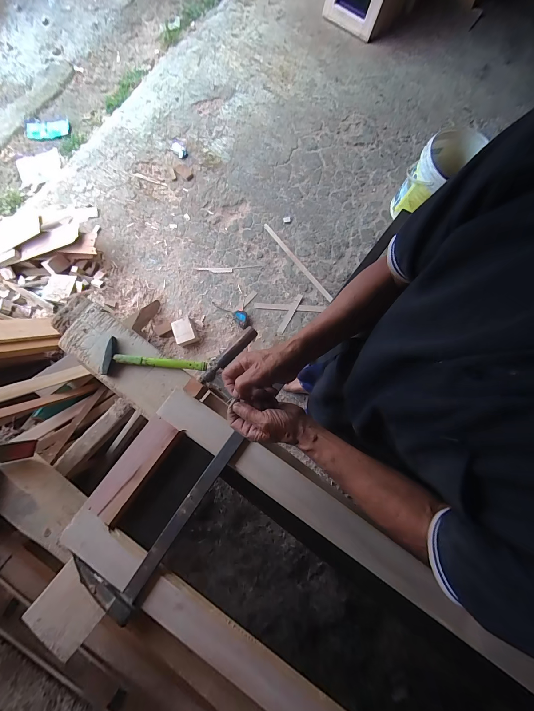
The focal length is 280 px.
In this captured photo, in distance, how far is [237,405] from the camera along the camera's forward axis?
0.450m

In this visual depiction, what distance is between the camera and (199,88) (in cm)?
158.2

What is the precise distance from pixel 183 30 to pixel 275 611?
306.6 centimetres

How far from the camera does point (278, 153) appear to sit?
155.9 cm

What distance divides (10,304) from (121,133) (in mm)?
1090

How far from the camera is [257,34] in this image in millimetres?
1676

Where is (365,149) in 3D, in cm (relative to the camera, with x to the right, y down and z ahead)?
(56.9, -118.8, 159.6)

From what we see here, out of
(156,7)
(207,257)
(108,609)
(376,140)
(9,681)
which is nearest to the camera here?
(108,609)

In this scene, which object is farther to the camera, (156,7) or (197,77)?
(156,7)

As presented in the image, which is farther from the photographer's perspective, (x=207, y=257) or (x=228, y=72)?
(x=228, y=72)

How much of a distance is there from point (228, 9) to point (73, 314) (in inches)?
86.38

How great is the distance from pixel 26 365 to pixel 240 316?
934 millimetres

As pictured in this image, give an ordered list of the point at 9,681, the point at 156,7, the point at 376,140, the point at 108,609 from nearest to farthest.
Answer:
the point at 108,609
the point at 9,681
the point at 376,140
the point at 156,7

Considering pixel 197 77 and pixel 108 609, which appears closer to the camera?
pixel 108 609

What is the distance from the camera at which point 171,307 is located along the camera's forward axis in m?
1.402

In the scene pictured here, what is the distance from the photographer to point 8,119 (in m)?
1.626

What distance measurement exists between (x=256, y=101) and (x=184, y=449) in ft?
6.474

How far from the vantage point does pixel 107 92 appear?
167.8cm

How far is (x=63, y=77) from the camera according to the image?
167.2 cm

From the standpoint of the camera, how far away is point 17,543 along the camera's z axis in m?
0.649

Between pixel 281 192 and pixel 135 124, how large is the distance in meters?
0.903

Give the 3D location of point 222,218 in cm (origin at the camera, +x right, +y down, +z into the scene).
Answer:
(-24.0, -74.1, 149.3)

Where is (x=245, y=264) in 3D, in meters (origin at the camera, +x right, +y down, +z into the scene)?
(-0.111, -0.479, 1.461)
